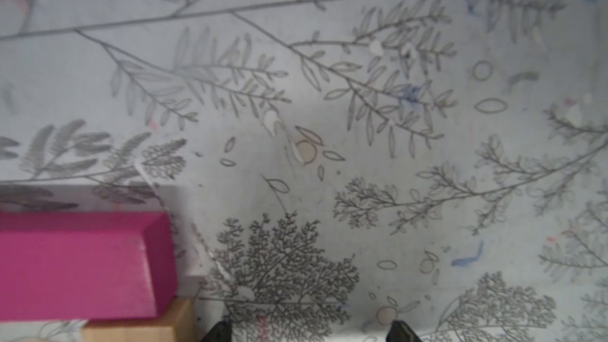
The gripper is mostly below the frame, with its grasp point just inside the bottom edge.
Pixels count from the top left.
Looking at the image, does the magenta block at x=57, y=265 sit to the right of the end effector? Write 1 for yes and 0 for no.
0

